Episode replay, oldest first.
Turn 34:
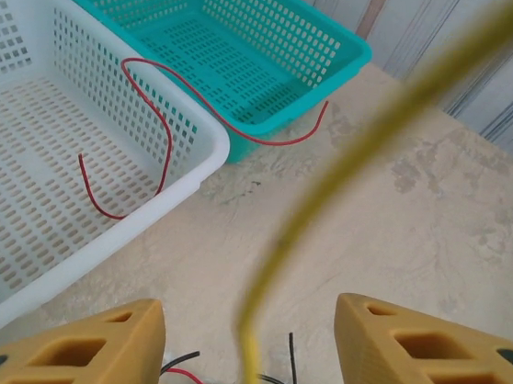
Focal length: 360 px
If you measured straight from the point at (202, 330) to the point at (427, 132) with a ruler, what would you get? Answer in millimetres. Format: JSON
{"answer_mm": 453}
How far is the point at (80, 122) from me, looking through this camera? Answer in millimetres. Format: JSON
{"answer_mm": 427}
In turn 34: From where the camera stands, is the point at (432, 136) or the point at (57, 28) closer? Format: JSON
{"answer": "point at (57, 28)"}
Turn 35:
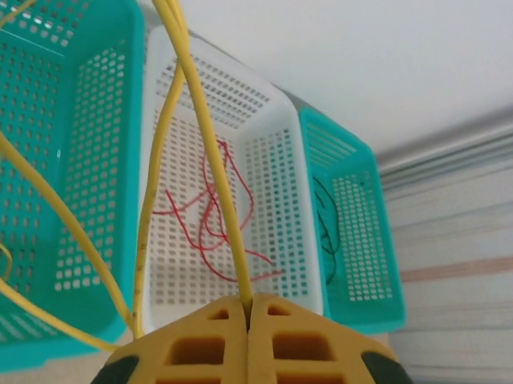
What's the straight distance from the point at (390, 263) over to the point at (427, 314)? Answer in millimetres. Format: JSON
{"answer_mm": 249}
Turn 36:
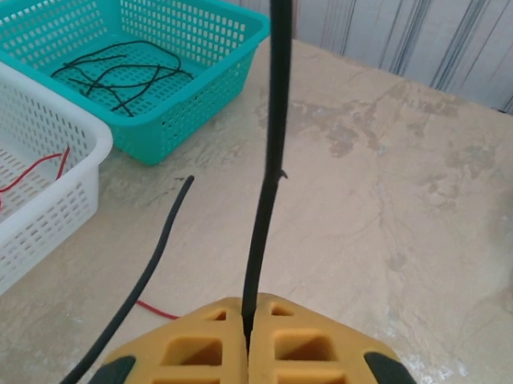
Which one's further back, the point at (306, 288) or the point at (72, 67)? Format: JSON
{"answer": "point at (72, 67)"}
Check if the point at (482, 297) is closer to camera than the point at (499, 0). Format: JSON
{"answer": true}
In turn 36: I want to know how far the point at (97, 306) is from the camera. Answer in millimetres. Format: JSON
{"answer_mm": 329}
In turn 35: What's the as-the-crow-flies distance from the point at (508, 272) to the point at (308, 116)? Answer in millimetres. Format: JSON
{"answer_mm": 537}
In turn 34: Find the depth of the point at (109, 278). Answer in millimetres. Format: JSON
{"answer_mm": 342}
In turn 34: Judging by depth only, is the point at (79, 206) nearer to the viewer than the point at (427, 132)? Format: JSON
{"answer": true}
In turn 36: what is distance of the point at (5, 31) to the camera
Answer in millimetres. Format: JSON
{"answer_mm": 480}
